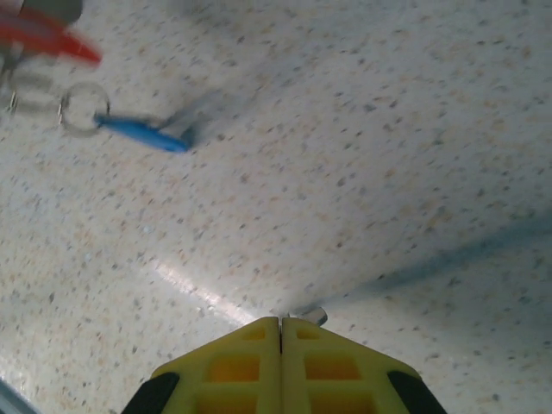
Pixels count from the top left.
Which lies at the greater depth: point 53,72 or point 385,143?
I'd go with point 53,72.
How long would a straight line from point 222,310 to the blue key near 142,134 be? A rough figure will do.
Best guess: 9 cm.
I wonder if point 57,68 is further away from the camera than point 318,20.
Yes
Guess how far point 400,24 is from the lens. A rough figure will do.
Approximately 14 cm.
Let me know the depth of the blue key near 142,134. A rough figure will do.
Close to 16 cm.
